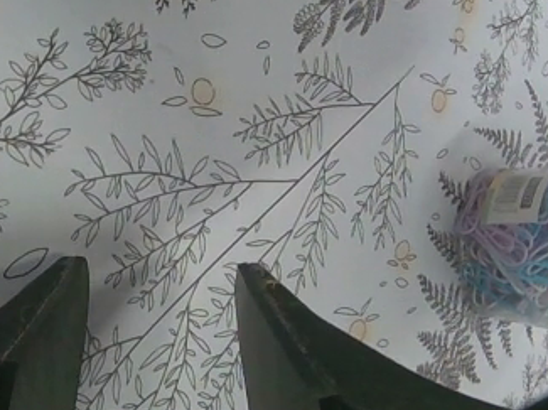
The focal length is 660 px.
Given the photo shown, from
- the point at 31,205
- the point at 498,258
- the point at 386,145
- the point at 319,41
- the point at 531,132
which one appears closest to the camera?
the point at 31,205

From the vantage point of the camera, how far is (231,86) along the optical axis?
18.0 centimetres

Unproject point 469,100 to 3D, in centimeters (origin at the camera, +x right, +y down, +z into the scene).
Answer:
(7.2, -3.9, 26.1)

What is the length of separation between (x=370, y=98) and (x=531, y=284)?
3.38 inches

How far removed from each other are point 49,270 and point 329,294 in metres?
0.104

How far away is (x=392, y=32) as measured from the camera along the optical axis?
22.7 centimetres

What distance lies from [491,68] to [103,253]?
0.183m

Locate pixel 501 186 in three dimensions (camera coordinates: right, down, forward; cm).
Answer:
(8.1, -0.7, 25.6)

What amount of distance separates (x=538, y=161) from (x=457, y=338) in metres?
0.090

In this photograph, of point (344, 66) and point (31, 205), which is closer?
point (31, 205)

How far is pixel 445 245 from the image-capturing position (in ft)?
0.836

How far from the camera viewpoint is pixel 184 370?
173 millimetres

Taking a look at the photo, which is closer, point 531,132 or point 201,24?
point 201,24

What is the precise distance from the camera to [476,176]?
267mm

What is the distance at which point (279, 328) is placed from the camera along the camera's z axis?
102 millimetres

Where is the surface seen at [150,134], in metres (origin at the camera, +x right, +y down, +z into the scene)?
(-0.031, -0.018, 0.162)

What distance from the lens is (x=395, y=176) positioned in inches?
9.14

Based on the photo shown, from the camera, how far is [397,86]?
0.231 m

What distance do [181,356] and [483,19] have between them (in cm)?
17.9

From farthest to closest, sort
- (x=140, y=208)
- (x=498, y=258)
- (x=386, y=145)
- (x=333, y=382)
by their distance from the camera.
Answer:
1. (x=498, y=258)
2. (x=386, y=145)
3. (x=140, y=208)
4. (x=333, y=382)

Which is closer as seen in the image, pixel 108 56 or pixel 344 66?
pixel 108 56

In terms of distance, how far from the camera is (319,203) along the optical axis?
0.675ft

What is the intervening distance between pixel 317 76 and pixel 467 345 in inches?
5.06
